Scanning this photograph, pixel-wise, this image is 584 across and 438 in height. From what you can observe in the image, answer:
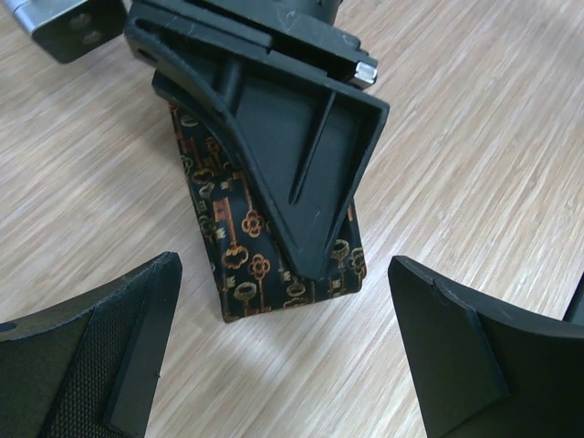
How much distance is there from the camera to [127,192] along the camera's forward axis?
201 mm

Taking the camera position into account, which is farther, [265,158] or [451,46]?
[451,46]

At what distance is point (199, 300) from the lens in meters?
0.193

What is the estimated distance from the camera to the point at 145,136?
0.701 ft

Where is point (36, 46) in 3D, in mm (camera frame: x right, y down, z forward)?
(-157, -106, 216)

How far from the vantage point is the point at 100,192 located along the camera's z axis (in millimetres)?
199

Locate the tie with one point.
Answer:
(242, 265)

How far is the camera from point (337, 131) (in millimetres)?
156

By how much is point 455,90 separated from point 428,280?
22.3 centimetres

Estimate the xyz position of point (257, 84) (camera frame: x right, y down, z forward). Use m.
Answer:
(-0.014, -0.056, 0.146)

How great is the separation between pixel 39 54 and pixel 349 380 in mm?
265

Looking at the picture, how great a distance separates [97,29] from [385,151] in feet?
0.592

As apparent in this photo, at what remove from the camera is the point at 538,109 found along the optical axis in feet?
0.957

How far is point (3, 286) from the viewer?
17.5 centimetres

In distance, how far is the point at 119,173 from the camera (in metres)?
0.204

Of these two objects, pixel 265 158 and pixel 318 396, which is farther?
pixel 318 396

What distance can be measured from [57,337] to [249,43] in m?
0.115

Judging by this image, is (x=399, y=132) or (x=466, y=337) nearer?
(x=466, y=337)
